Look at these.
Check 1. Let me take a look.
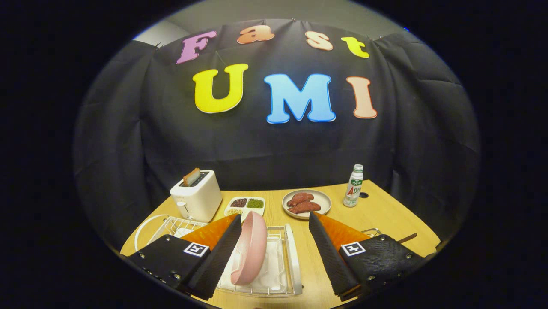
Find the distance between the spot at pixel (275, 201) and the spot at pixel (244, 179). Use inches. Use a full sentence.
In the real scene, the spot at pixel (275, 201) and the spot at pixel (244, 179) are separated by 9.2 inches, point to point.
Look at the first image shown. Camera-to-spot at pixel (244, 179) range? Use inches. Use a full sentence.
The camera's distance to the spot at pixel (244, 179) comes out to 28.4 inches.
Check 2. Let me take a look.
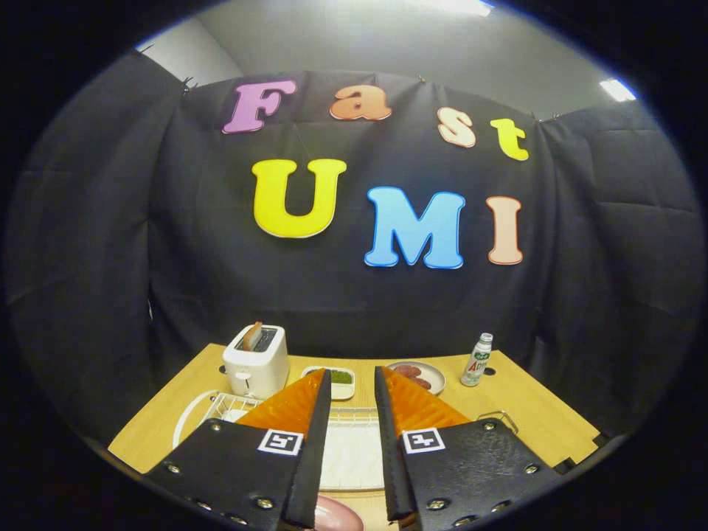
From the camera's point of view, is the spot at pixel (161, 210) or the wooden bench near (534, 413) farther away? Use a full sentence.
Comparing how far the wooden bench near (534, 413) and the spot at pixel (161, 210) are from the camera, the farther is the spot at pixel (161, 210).
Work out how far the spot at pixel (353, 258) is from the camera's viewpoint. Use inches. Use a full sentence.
The camera's distance to the spot at pixel (353, 258) comes out to 31.4 inches.
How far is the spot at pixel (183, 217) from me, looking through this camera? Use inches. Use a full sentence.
By my estimate, the spot at pixel (183, 217) is 27.8 inches from the camera.
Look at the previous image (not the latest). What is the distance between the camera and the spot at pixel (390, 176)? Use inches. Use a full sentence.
The camera is separated from the spot at pixel (390, 176) by 31.1 inches.
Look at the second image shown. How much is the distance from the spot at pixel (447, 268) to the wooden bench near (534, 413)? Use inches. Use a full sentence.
The segment joining the spot at pixel (447, 268) and the wooden bench near (534, 413) has a length of 25.3 inches.
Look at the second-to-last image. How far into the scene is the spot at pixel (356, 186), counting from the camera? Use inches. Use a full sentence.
The picture puts the spot at pixel (356, 186) at a depth of 17.5 inches.
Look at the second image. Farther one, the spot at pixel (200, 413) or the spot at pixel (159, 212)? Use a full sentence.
Of the two, the spot at pixel (200, 413) and the spot at pixel (159, 212), the farther is the spot at pixel (159, 212).
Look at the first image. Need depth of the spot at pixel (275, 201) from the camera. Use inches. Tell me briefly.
The spot at pixel (275, 201) sits 23.0 inches from the camera.
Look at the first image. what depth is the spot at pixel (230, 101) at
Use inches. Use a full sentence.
The spot at pixel (230, 101) is at a depth of 24.4 inches.
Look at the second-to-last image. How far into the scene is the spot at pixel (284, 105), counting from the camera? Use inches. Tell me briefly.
The depth of the spot at pixel (284, 105) is 25.5 inches.
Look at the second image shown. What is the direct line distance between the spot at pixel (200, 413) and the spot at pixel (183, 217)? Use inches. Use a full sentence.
The distance separating the spot at pixel (200, 413) and the spot at pixel (183, 217) is roughly 28.9 inches.
